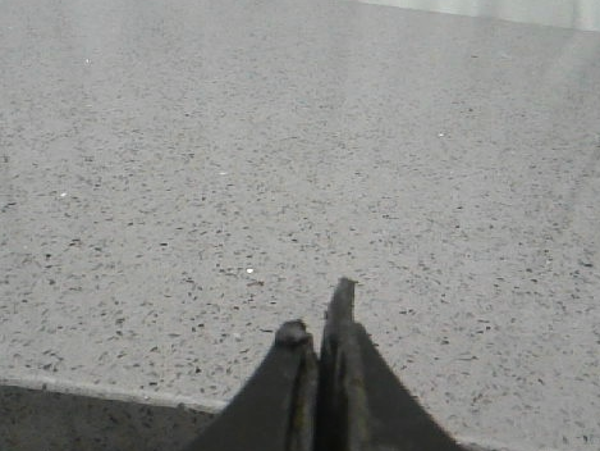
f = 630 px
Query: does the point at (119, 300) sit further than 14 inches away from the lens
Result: No
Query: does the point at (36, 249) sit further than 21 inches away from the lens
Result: No
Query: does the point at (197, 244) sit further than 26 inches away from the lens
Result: No
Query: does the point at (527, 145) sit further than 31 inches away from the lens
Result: No
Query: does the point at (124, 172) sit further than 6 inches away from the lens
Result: Yes
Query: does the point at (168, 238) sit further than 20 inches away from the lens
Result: No
